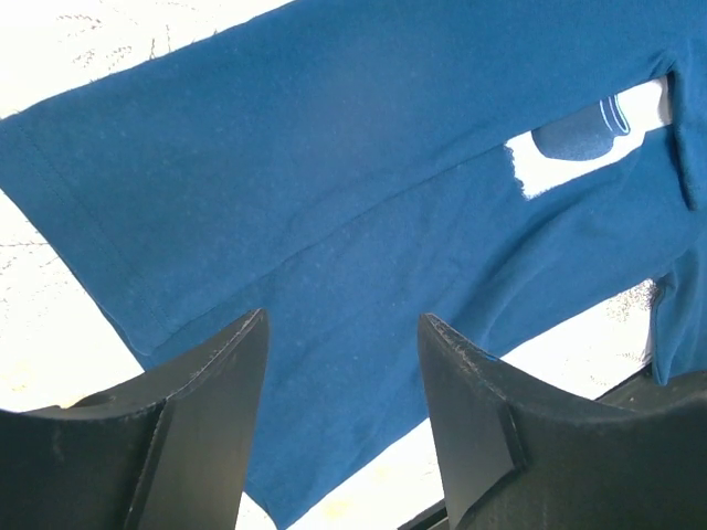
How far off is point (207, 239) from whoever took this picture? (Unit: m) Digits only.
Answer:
0.245
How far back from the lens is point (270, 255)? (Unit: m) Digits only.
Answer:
0.257
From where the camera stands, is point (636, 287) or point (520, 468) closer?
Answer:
point (520, 468)
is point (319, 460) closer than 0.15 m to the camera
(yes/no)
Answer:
No
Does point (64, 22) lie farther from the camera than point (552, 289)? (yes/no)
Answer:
No
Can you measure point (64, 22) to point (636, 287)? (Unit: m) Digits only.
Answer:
0.433
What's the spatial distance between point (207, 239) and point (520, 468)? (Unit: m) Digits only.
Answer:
0.215
